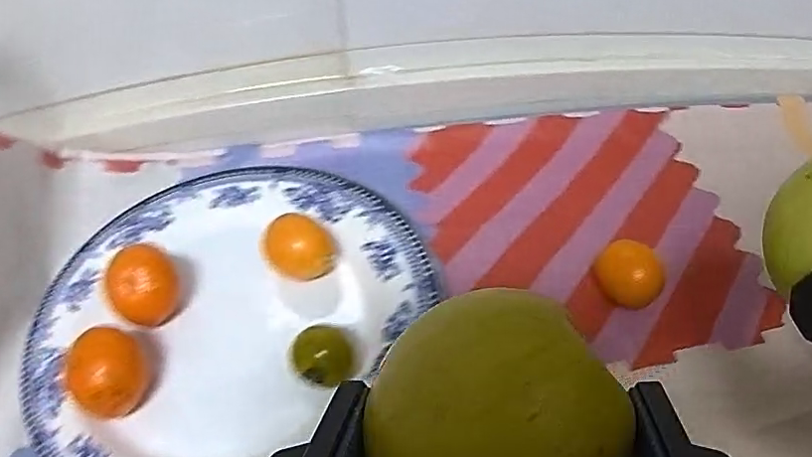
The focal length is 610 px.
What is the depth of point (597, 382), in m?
0.10
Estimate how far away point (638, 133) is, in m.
0.40
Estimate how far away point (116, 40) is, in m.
0.30
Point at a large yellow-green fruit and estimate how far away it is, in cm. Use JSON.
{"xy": [495, 410], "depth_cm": 9.1}
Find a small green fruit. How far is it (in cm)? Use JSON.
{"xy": [320, 354], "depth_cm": 23.8}
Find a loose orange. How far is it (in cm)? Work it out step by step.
Position in the image: (629, 273)
Endpoints: (604, 248), (655, 299)
Size in the image = √((655 - 604)² + (299 - 248)²) = 72 px
Actual size ≈ 3.4 cm
Depth = focal length × actual size / size in the image = 610 × 3.4 / 72 = 28.8 cm
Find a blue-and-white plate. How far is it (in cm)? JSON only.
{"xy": [207, 429], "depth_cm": 23.1}
